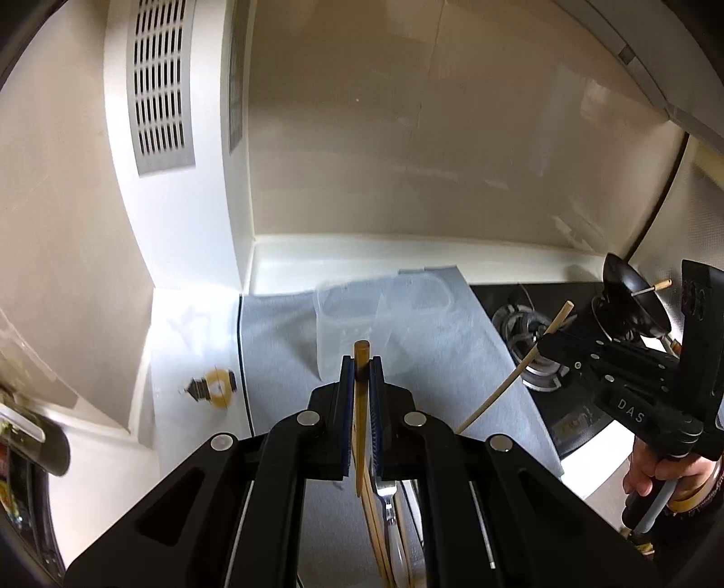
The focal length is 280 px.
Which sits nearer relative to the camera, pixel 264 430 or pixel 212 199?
pixel 212 199

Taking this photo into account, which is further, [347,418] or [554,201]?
[554,201]

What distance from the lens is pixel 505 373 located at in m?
0.382

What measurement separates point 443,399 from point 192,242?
1.353 feet

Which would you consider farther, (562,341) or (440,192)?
(440,192)

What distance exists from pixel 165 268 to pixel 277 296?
18.3 cm

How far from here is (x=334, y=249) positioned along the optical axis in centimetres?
53.7

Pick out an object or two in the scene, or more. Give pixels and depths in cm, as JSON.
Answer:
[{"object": "grey mat", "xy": [281, 362], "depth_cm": 38.8}, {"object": "bench", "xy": [317, 258], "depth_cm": 54.1}, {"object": "fork", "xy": [387, 491], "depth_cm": 27.9}]

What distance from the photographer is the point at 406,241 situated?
0.561 metres

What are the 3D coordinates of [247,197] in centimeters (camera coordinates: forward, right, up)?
(41.3, -18.9, 16.3)

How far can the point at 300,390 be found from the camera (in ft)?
1.191

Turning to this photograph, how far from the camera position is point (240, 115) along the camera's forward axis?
0.286 meters

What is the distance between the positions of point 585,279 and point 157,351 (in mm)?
1092

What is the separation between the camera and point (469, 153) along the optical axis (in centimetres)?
43.7

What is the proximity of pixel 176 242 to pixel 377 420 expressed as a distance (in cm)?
34.9

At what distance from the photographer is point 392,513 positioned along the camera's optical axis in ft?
0.852

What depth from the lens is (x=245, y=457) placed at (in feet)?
0.221

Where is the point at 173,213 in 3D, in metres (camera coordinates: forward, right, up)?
(0.272, -0.229, 0.101)
